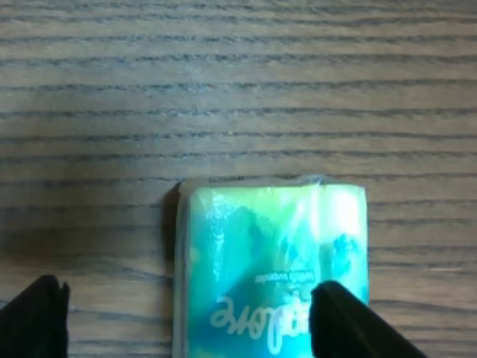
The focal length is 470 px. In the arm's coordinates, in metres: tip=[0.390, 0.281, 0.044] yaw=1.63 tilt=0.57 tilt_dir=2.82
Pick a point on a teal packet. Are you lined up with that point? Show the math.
Teal packet: at (272, 233)
Where the gripper would land: (180, 279)
Error right in the image ≈ 0.024 m
Error up in the image ≈ 0.012 m
Image right, in the arm's axes = (cos(yaw), sin(yaw)) = (cos(1.63), sin(1.63)) = (-0.059, 0.998)
Image up, in the arm's axes = (-sin(yaw), cos(yaw)) = (-0.998, -0.059)
Move = error right × image right + error up × image up = 0.024 × (-0.059, 0.998) + 0.012 × (-0.998, -0.059) = (-0.013, 0.023) m
New position = tip + move = (0.390, 0.281) + (-0.013, 0.023) = (0.377, 0.304) m
Length of the move = √((-0.013)² + 0.023²) = 0.026 m
Lined up (within 0.02 m)? 0.026 ≥ 0.02, so no
